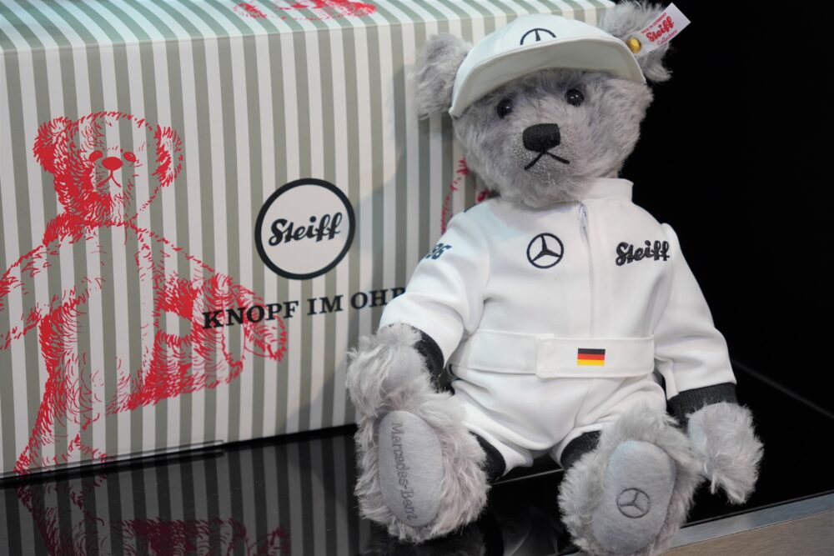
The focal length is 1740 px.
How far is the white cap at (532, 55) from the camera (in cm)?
87.0
